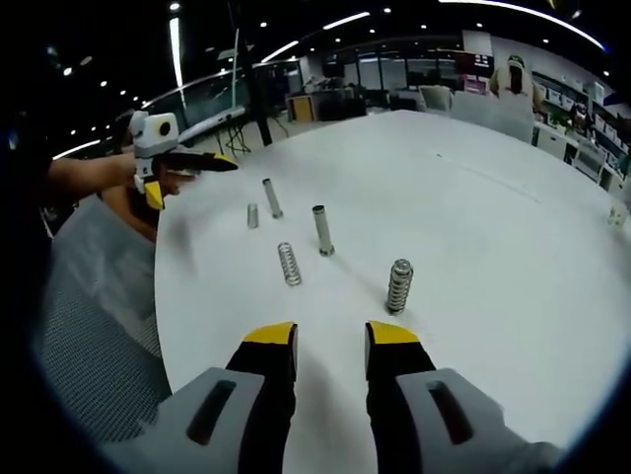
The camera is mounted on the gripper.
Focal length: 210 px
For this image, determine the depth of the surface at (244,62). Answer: 487 millimetres.
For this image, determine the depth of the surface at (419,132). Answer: 595 millimetres.
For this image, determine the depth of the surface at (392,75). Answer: 3650 millimetres.
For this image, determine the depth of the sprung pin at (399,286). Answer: 137 millimetres.
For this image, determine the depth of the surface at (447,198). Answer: 278 millimetres.
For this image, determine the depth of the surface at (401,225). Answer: 246 millimetres.
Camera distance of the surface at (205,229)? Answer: 313 millimetres.
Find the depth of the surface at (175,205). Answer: 431 millimetres.
